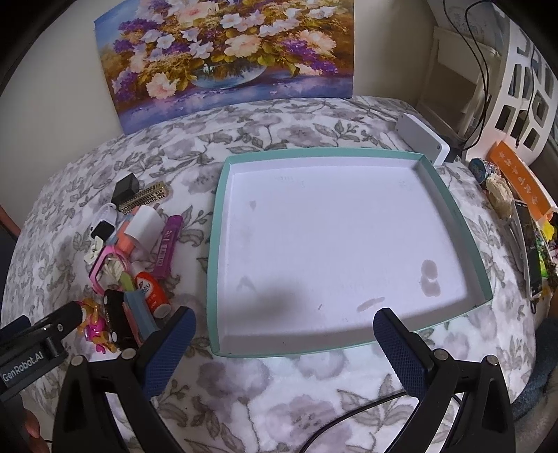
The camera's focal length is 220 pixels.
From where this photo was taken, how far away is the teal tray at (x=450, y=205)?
Approx. 21.1 centimeters.
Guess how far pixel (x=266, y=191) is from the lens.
Approx. 25.0 centimeters.
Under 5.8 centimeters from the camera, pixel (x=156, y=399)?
No.
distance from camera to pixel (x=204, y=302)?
Approx. 19.0 centimeters.
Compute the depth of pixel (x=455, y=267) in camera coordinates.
Approx. 19.0 centimeters.
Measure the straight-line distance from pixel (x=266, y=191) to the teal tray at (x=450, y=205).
Approx. 23.9 centimeters.
